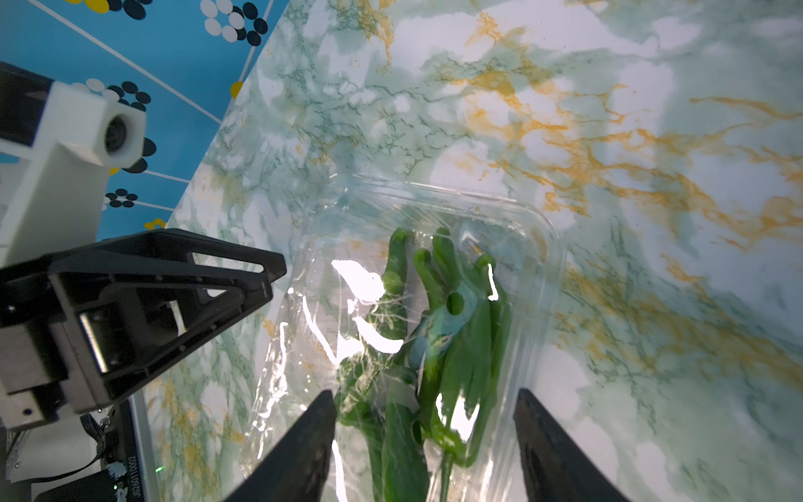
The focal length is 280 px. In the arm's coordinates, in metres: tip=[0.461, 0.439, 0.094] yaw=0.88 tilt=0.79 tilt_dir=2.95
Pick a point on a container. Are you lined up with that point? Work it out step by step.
Container: at (425, 385)
Spot straight below the gripper: (455, 380)
Gap right in the image: about -0.015 m
Gap up in the image: about -0.005 m
Image right, in the arm's axes = (cos(yaw), sin(yaw)) = (cos(0.88), sin(0.88)) = (0.637, 0.771)
Image up, in the arm's axes = (-sin(yaw), cos(yaw)) = (-0.771, 0.637)
Move = gap right * image right + gap up * image up = -0.015 * (0.637, 0.771) + (-0.005) * (-0.771, 0.637) = (-0.006, -0.015) m
New position = tip + move = (0.461, 0.439) + (-0.006, -0.015) = (0.455, 0.424) m
Length of the move = sqrt((-0.006)^2 + (-0.015)^2) = 0.016 m
Lined up (within 0.02 m)? 0.016 < 0.02, so yes
